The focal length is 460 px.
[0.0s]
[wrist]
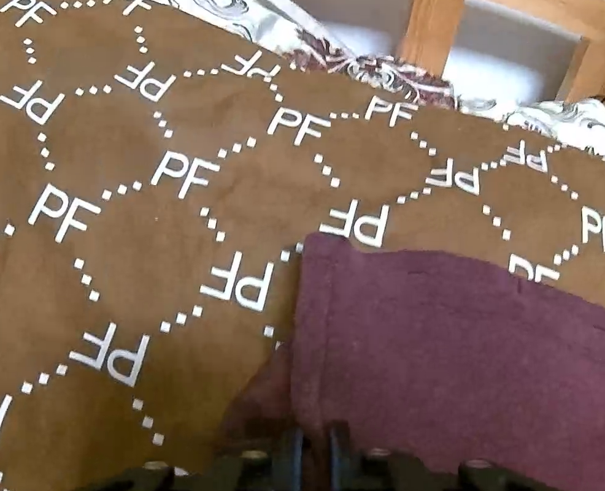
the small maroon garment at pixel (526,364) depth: 19 centimetres.
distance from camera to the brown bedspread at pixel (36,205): 20 centimetres.
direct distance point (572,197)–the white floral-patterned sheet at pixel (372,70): 19 centimetres.
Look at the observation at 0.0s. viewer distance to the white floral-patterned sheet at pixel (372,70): 36 centimetres.
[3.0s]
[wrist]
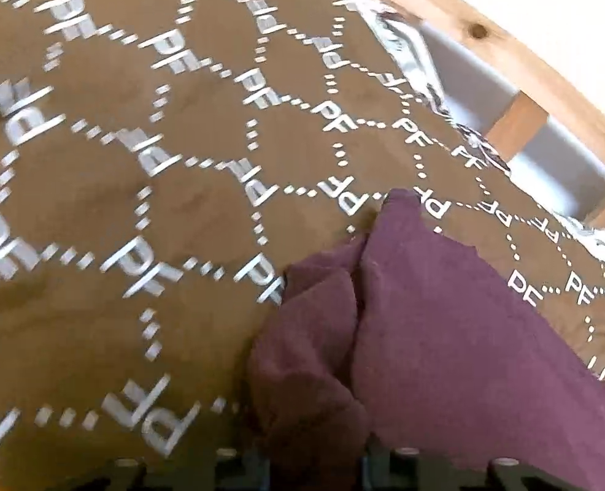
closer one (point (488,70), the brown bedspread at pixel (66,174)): The brown bedspread at pixel (66,174).
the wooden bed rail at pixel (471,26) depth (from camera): 46 centimetres.
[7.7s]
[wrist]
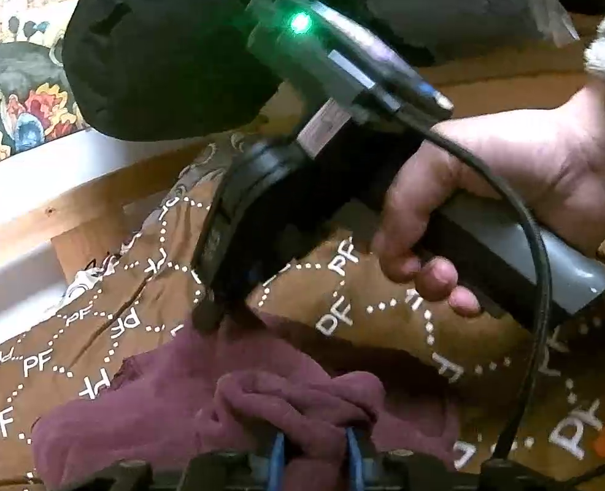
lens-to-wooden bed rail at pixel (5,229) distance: 53 centimetres.
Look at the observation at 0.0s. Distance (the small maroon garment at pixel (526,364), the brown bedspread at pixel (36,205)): 25 centimetres.
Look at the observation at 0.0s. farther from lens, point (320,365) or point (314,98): Point (314,98).
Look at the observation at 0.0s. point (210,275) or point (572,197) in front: Point (210,275).
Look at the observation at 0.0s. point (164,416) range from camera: 18 centimetres.
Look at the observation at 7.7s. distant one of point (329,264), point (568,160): Point (329,264).
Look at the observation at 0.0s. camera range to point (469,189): 25 centimetres.
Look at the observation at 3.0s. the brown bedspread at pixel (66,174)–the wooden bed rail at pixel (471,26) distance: 46 centimetres.
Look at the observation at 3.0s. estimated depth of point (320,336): 19 centimetres.
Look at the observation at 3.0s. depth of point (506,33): 45 centimetres.
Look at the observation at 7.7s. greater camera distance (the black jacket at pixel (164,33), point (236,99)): Point (236,99).
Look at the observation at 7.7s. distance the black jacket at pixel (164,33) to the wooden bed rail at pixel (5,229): 35 centimetres.
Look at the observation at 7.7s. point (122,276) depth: 46 centimetres.
